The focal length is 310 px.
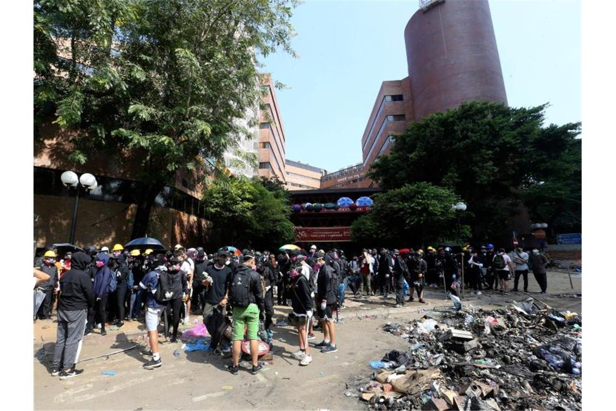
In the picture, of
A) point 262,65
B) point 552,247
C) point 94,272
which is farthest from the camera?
point 552,247

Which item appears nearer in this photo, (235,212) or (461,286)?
(461,286)

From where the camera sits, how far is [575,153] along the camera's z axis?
85.6 ft

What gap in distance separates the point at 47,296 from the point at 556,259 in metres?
33.0

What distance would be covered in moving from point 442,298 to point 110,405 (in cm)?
1078

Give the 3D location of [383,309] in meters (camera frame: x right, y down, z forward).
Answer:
(2.35, 3.25, 9.66)

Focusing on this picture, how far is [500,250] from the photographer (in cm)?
1280

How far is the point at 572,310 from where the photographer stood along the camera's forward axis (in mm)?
9352

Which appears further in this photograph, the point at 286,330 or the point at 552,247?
the point at 552,247

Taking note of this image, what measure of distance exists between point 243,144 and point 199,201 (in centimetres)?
1252

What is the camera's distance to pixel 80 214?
574 inches

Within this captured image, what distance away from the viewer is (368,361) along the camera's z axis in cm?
554

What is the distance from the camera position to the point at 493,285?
47.2 ft

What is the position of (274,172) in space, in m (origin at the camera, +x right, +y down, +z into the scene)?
(-4.93, -4.85, 45.16)

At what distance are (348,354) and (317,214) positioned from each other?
26.3 metres

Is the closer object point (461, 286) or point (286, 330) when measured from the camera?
point (286, 330)

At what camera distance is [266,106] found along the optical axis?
15.6 m

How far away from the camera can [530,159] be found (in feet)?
82.7

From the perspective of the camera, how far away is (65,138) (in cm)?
1417

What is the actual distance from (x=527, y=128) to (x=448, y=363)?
1062 inches

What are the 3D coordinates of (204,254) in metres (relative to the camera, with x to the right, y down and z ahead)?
(-3.28, 1.56, 9.79)

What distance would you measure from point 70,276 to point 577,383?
308 inches

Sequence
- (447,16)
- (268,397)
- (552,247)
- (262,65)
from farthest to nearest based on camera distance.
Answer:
(447,16)
(552,247)
(262,65)
(268,397)
